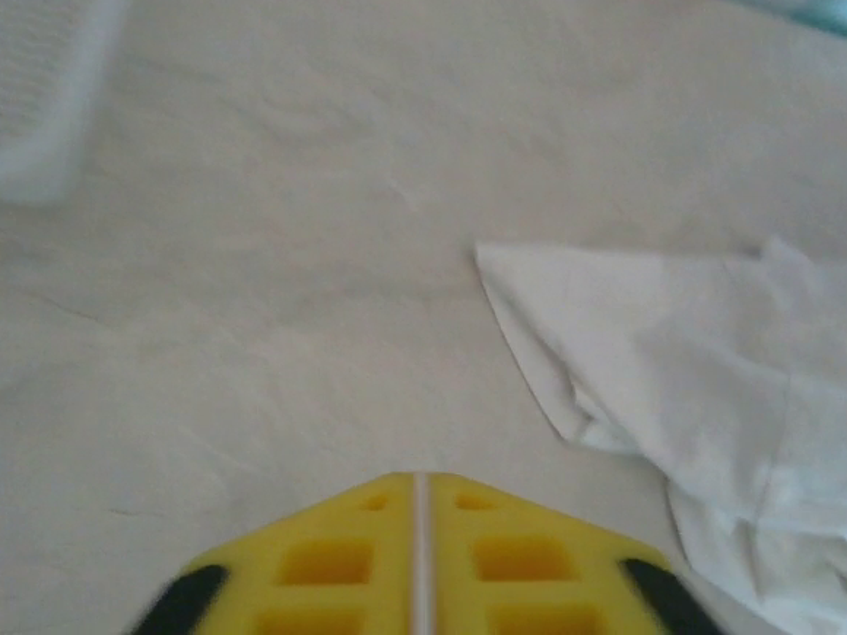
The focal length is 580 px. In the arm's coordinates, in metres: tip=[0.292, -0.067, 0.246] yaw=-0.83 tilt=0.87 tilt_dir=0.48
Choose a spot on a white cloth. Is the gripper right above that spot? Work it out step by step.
White cloth: at (738, 371)
Spot straight below the gripper: (292, 509)
Offset right in the picture ~ 0.241 m
Offset up in the picture ~ 0.071 m
Picture right, in the arm's axes = (cos(yaw), sin(yaw)) = (cos(-0.83), sin(-0.83)) = (0.675, -0.738)
Picture up, in the arm's axes = (-sin(yaw), cos(yaw)) = (0.738, 0.675)
Move = offset right * picture right + offset up * picture up = 0.241 * (0.675, -0.738) + 0.071 * (0.738, 0.675) = (0.215, -0.130) m
New position = tip + move = (0.292, -0.067) + (0.215, -0.130) = (0.507, -0.197) m
Distance to move = sqrt(0.215**2 + (-0.130)**2) = 0.251 m
Lined up (within 0.02 m)? 0.251 >= 0.02, so no
